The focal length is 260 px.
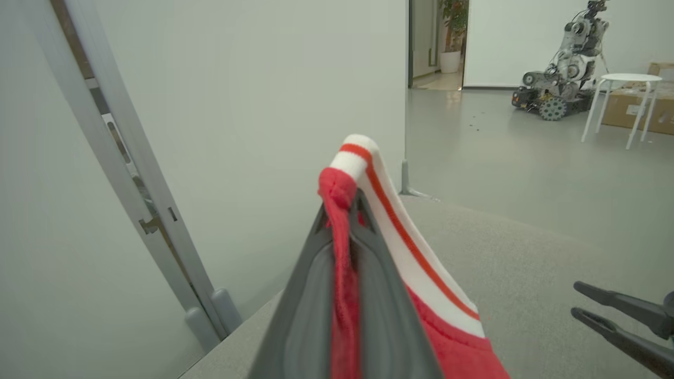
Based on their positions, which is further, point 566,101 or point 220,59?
point 566,101

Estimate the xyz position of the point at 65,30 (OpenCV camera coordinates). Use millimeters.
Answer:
(-409, -227, 360)

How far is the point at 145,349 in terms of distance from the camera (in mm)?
548

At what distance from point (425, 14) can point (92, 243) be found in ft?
16.762

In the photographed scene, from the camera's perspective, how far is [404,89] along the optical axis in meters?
1.096

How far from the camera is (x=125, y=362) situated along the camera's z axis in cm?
52.2

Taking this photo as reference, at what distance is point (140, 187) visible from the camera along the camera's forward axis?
481mm

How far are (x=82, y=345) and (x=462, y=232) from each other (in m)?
0.793

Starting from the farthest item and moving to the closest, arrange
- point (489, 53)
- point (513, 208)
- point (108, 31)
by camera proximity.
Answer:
point (489, 53)
point (513, 208)
point (108, 31)

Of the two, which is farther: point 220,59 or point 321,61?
point 321,61

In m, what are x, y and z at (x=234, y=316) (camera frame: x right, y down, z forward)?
(-0.281, 0.374, 0.700)

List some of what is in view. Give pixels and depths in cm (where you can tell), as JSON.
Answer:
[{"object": "small white round stool", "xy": [631, 77]}, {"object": "potted plant", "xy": [449, 32], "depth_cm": 440.7}, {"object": "smooth grey floor", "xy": [527, 157], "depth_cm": 172.7}, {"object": "cardboard box", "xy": [661, 99]}]

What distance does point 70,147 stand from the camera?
39.2 centimetres

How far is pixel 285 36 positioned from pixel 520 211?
132.0 cm

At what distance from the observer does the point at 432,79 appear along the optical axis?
14.808ft

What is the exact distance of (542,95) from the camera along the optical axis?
242.0 cm

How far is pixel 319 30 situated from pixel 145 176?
22.06 inches

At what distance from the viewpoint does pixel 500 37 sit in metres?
3.196
